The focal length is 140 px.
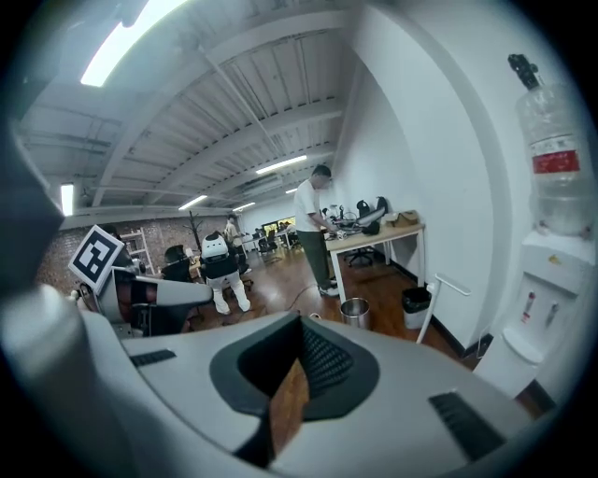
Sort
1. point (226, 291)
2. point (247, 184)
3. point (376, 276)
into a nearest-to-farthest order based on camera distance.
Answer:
point (376, 276)
point (226, 291)
point (247, 184)

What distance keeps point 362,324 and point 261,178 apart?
16.657ft

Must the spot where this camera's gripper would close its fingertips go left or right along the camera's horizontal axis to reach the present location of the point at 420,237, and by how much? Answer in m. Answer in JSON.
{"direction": "right", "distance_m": 1.214}

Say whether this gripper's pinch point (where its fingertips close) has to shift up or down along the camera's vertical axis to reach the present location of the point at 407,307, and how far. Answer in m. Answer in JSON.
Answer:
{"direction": "down", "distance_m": 0.490}

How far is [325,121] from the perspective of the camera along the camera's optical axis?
8.392ft

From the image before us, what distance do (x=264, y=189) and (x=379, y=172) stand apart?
13.114 feet

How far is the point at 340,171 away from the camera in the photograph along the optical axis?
392.5cm

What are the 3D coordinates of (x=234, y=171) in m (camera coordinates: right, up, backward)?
(-1.928, 1.964, -3.762)

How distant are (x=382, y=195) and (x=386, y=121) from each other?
1.023 m

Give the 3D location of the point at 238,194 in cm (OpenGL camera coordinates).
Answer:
(-228.1, 161.6, -499.6)

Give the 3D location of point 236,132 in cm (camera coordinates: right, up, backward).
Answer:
(-115.6, 196.5, -214.8)

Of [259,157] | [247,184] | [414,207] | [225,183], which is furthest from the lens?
[247,184]

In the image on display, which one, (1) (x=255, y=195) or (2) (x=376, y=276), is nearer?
(2) (x=376, y=276)

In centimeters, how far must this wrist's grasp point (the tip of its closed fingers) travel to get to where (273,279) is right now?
299.2

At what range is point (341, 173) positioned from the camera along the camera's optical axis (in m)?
3.909

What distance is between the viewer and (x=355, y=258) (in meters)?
2.621

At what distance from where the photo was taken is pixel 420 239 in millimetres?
1153

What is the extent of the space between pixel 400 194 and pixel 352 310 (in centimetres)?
139.9

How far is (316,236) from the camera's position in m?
1.704

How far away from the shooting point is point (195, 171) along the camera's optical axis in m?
2.403

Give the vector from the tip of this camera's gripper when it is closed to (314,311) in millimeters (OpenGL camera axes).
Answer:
(193, -836, -1457)

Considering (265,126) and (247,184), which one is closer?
(265,126)

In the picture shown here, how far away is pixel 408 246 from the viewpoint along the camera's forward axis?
4.869 ft

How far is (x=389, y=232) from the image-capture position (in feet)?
4.102

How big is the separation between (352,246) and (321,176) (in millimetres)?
877

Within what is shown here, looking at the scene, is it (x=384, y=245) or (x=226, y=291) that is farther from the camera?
(x=226, y=291)

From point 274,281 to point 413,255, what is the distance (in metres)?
2.455
